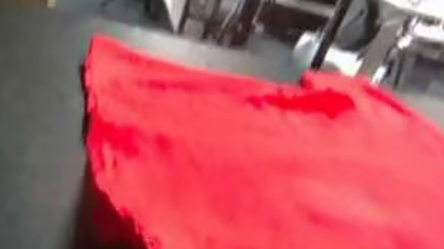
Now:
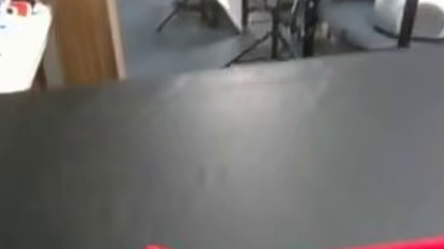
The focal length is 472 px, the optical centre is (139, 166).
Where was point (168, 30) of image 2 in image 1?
[111, 8]
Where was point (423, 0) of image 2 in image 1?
[329, 58]
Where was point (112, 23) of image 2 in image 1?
out of view
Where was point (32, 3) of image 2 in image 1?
out of view
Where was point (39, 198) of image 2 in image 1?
out of view
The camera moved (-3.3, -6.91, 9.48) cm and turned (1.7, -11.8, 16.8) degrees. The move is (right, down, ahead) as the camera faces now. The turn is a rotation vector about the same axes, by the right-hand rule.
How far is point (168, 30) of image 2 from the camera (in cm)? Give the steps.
Match in image 1: (111, 8)
Lens distortion: small
Corrected for the turn = (111, 8) rotated by (-1.7, 11.8, -16.8) degrees = (165, 24)
Disparity in y = 24 - 30 = -6 px, too small to triangulate
Depth ≈ 335.4 cm
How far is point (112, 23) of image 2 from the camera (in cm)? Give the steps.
Match in image 1: out of view, so can't triangulate
Depth ≈ 96.8 cm
